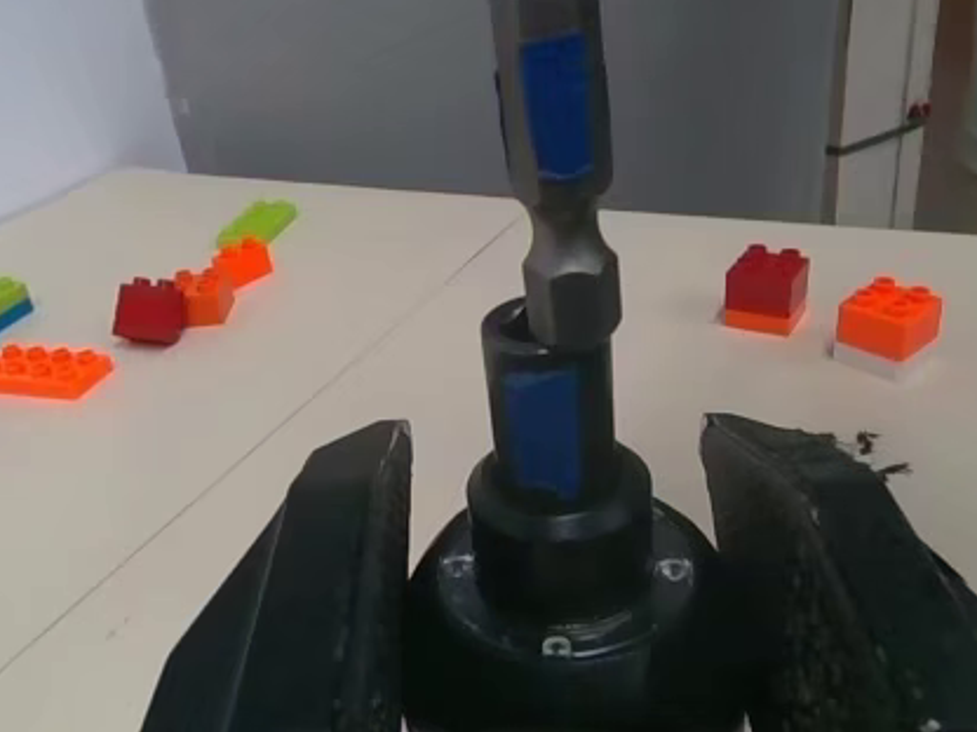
**Grasp planning: width of the small red toy brick at (149, 308), in centimeters? No need to be exact. Answer in a sentence.**
To fit around the small red toy brick at (149, 308), the fingers should spread 3 centimeters.

**what's the real distance the small red toy brick at (149, 308) to the shaft at (546, 8)
Measure in centimeters. No need to be exact. Answer in a sentence.**
The real-world distance between the small red toy brick at (149, 308) and the shaft at (546, 8) is approximately 42 centimeters.

**Distance of the shaft at (546, 8) from the lens, in centimeters? No need to be exact. Answer in a sentence.**
The shaft at (546, 8) is at a depth of 7 centimeters.

